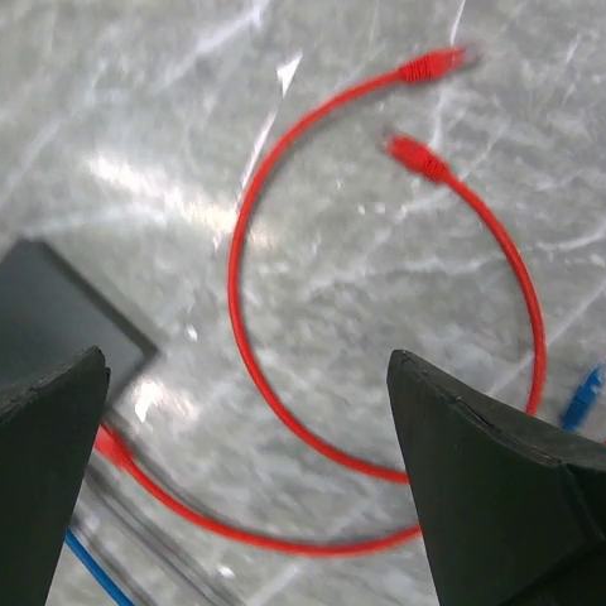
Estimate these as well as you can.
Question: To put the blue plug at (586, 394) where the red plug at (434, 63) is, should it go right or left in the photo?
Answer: Left.

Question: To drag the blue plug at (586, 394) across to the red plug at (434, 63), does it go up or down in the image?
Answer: Up.

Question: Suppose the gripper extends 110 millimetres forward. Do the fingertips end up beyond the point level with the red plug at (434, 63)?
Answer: No.

